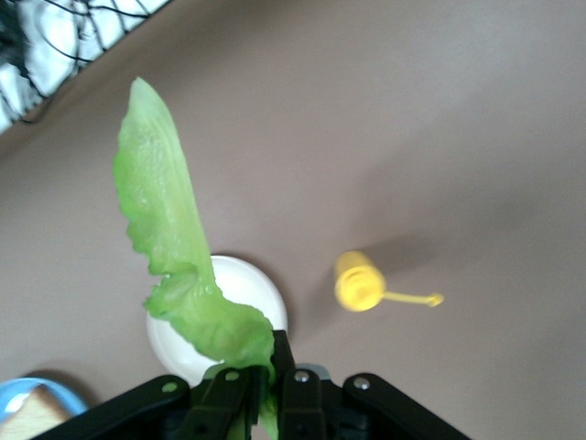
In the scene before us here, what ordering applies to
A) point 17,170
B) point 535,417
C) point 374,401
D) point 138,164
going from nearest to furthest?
point 374,401
point 138,164
point 535,417
point 17,170

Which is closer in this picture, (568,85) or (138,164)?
(138,164)

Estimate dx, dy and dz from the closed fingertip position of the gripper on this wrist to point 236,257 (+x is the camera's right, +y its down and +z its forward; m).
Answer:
(-0.076, -0.007, 0.361)

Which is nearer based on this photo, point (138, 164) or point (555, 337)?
point (138, 164)

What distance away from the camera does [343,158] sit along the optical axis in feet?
1.650

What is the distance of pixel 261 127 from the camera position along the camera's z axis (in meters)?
0.510

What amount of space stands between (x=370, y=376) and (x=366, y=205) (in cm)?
40.4

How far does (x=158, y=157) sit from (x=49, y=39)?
56.4 cm

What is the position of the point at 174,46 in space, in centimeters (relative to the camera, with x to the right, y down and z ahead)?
(-17.7, -25.6, 51.4)

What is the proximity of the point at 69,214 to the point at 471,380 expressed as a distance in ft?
2.138

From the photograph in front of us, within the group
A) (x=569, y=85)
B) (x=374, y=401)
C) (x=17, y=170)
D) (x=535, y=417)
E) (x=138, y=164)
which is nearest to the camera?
(x=374, y=401)

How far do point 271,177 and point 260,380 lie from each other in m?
0.416

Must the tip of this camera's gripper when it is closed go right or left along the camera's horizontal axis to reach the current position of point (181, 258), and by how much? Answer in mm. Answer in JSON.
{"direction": "left", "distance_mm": 33}

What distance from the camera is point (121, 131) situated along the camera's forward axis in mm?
138

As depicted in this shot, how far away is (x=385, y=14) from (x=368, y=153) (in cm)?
19.3

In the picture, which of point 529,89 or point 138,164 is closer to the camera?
point 138,164

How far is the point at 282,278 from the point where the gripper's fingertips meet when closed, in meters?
0.359

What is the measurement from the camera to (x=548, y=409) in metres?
0.503

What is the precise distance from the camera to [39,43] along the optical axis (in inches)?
20.86

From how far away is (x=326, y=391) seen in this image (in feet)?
0.370

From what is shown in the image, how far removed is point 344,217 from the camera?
0.508m

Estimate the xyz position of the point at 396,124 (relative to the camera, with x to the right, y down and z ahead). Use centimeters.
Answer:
(14.1, -13.6, 49.4)

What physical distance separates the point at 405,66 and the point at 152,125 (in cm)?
44.7

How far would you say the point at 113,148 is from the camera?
0.530 m

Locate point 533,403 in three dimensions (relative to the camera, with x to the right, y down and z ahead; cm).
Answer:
(34.2, 26.1, 50.4)

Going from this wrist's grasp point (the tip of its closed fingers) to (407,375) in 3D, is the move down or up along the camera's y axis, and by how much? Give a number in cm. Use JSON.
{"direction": "down", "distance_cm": 16.5}

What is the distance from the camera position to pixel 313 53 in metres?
0.498
